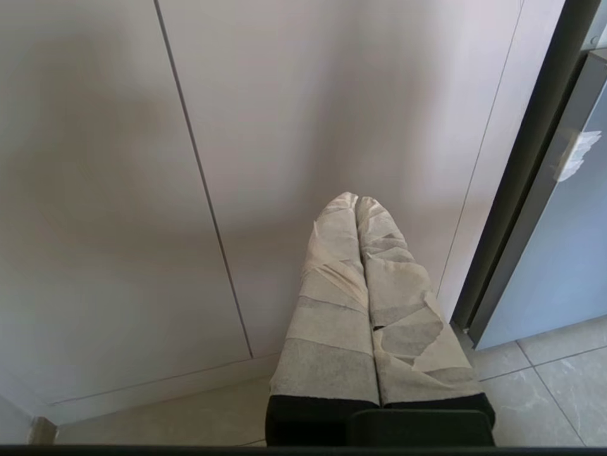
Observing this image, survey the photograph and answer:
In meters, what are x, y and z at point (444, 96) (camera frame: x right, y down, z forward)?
(0.207, -0.194, 0.608)

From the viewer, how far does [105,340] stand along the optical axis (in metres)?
0.787

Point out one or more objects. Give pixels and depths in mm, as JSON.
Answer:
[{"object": "white cabinet doors", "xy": [103, 222], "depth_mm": 607}]

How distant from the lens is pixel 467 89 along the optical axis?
1.998ft

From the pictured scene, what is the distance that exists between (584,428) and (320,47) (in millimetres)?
1051

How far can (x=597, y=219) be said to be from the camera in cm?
78.3

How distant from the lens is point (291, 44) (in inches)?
19.72

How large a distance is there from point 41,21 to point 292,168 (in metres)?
0.340

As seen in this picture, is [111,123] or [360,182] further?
[360,182]

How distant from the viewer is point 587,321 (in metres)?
1.151

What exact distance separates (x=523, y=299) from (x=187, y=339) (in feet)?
2.464

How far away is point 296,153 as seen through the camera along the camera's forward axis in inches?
24.13

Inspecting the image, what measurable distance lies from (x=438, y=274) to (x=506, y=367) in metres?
0.378

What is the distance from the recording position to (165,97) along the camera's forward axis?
1.668 ft

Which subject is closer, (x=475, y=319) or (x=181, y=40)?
(x=181, y=40)

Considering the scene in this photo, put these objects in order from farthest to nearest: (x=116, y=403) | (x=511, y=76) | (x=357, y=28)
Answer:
(x=116, y=403) → (x=511, y=76) → (x=357, y=28)

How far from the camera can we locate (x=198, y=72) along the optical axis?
1.634 ft

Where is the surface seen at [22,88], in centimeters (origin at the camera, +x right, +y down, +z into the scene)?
(-30.7, -15.1, 46.2)
